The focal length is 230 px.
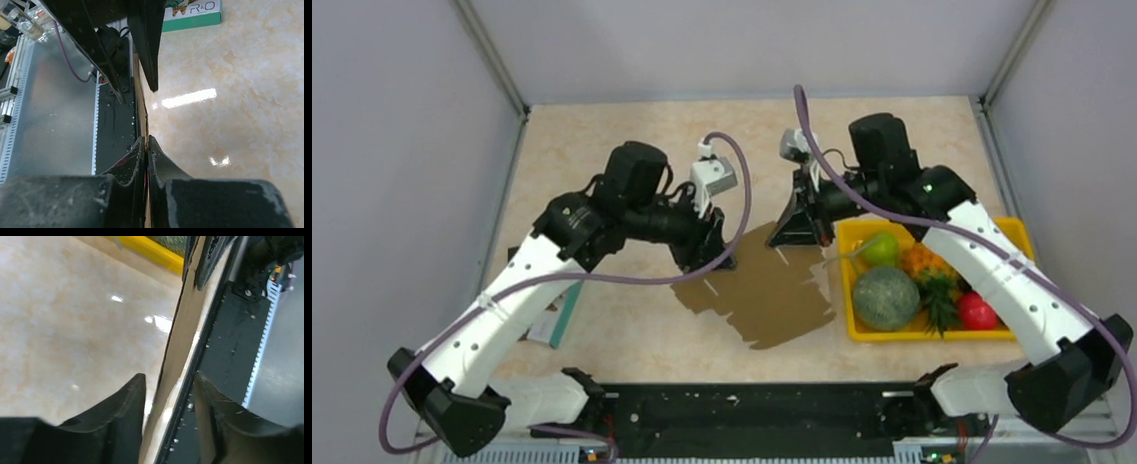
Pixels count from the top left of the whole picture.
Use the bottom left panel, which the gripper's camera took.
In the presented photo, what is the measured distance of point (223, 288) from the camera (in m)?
0.478

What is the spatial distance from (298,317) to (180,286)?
0.297 metres

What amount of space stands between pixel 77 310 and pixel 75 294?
2.8 centimetres

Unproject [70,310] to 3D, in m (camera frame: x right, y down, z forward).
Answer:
(-0.134, -0.065, 0.396)

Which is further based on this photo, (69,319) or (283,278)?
(283,278)

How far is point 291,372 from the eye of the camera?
497mm

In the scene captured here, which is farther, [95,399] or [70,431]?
[95,399]

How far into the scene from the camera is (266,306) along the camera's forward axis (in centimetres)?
49.2

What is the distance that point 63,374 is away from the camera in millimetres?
384

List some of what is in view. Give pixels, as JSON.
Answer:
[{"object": "sheet", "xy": [180, 333]}]

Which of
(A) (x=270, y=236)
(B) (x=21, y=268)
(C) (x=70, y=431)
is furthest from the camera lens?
(A) (x=270, y=236)

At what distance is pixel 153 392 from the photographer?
0.420m

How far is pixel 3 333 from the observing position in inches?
14.47

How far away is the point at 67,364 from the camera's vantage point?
0.387m

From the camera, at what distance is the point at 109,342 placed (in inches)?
16.03

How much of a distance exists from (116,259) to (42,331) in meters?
0.178

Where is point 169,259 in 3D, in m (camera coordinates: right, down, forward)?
(0.029, -0.152, 0.387)

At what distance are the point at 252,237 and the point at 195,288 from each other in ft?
1.507
